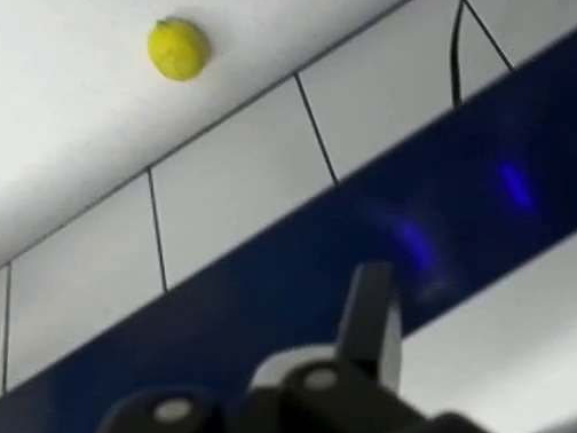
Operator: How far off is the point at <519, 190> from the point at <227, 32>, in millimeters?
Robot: 702 mm
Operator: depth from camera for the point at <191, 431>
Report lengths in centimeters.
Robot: 10.7 cm
